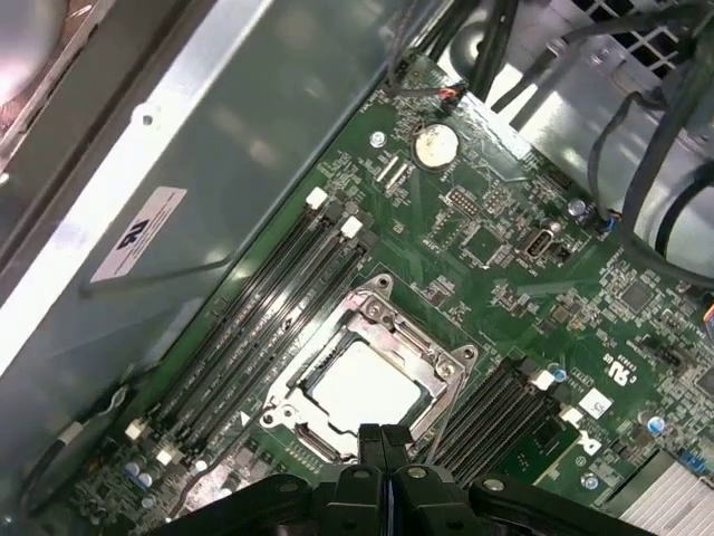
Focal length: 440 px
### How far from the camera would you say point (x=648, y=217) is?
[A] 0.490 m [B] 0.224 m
[B]

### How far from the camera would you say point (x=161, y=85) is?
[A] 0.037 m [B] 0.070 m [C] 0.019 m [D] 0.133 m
[B]

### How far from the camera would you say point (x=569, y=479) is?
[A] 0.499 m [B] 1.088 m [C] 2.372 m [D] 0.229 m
[D]

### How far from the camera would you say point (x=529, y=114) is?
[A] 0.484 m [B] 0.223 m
[B]

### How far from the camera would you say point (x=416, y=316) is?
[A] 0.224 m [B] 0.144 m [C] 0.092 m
[A]

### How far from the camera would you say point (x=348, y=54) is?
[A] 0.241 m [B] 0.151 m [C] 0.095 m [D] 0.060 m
[B]

